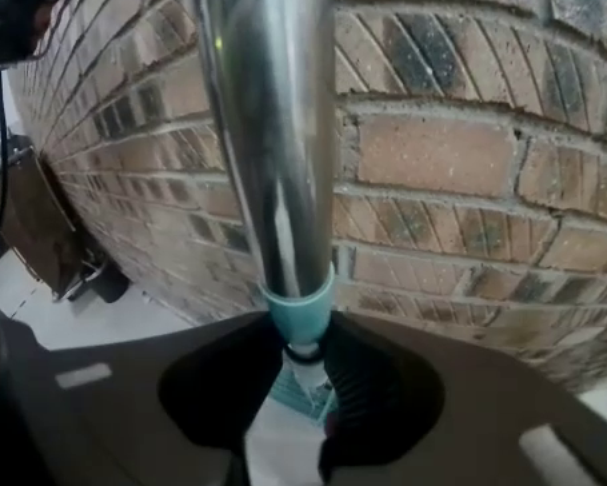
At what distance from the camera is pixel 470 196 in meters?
0.120

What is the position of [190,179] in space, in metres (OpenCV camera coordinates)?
(-0.140, -0.075, 0.220)

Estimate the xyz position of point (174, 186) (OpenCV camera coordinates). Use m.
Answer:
(-0.179, -0.074, 0.243)

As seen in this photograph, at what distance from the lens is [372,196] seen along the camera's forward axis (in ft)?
0.498

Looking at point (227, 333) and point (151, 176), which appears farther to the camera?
point (151, 176)

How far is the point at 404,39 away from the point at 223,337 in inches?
6.75

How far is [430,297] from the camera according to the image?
0.207 metres

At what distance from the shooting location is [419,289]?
204 mm

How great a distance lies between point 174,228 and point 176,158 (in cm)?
16.8

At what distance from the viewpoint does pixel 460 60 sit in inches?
2.63

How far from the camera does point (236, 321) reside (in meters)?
0.086

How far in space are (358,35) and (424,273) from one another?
0.206 metres

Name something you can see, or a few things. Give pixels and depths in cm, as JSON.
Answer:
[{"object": "teal collar", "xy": [298, 310], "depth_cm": 8.3}]

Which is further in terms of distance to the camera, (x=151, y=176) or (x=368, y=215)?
(x=151, y=176)

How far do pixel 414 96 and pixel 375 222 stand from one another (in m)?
0.102

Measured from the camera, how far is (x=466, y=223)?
5.32 inches

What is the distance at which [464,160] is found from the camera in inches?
4.16

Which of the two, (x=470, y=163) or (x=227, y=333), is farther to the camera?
(x=470, y=163)
